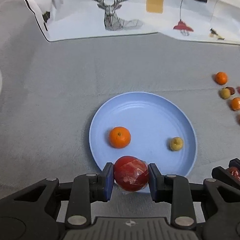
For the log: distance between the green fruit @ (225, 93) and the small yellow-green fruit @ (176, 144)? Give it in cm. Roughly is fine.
22cm

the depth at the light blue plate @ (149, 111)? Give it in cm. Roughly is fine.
36cm

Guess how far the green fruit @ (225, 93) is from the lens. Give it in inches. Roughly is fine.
16in

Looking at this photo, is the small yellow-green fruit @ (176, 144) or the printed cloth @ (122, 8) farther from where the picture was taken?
the printed cloth

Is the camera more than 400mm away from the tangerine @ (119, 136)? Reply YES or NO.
NO

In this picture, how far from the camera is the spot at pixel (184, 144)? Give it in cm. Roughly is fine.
33cm

